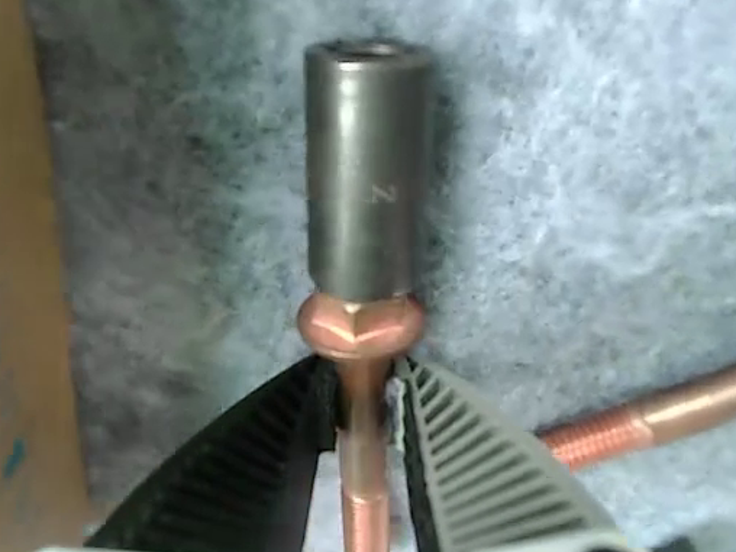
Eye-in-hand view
**Checking: how far is the dark sleeve at (367, 170) from my camera right now (inches)? Answer in JSON.**
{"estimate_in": 3.6}

**depth of the spot at (289, 271)
In inches, please. Answer in JSON.**
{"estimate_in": 4.5}

**How far off is the copper bolt at (361, 422) from whoever took this picture (inches)? Answer in JSON.**
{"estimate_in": 4.7}

**Distance of the spot at (435, 87) from the lens (inches)? Answer in JSON.**
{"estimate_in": 3.9}

